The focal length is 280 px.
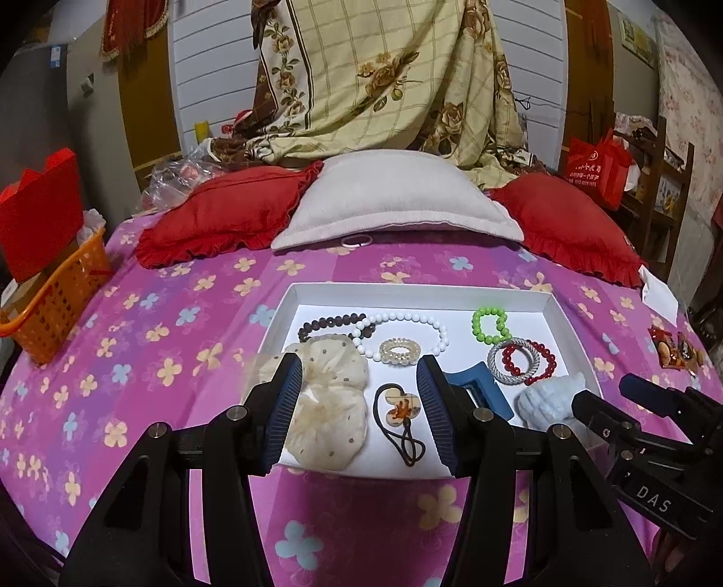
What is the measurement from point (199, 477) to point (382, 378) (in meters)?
0.20

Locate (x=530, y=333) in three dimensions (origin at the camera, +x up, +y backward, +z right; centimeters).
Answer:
(-4.6, -29.1, 21.1)

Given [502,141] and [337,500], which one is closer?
[337,500]

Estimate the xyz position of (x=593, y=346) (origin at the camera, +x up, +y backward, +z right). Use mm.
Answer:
(-66, -261, 308)

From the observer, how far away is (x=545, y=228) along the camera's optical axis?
43.0 cm

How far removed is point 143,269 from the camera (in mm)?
444

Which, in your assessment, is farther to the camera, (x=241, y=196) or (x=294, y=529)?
(x=241, y=196)

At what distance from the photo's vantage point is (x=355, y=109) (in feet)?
2.58

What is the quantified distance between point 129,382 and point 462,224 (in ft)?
1.74

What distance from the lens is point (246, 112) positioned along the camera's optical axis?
85.0 cm

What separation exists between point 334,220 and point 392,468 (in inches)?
14.12

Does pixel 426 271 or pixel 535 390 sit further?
pixel 426 271

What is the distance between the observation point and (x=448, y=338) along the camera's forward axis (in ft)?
0.94

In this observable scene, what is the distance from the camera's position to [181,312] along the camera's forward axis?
1.129ft

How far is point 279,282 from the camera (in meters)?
0.38

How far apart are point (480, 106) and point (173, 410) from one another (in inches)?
44.42

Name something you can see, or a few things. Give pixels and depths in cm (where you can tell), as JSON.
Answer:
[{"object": "grey pillow", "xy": [393, 199], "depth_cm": 42.0}, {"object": "white tray", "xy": [542, 302], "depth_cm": 30.7}, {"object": "orange basket", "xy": [58, 297]}, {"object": "pink ring", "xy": [356, 241]}, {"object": "flower hair tie", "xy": [400, 410]}, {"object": "cream scrunchie", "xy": [330, 406], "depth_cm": 20.9}]

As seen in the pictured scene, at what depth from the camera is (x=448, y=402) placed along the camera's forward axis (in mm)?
85
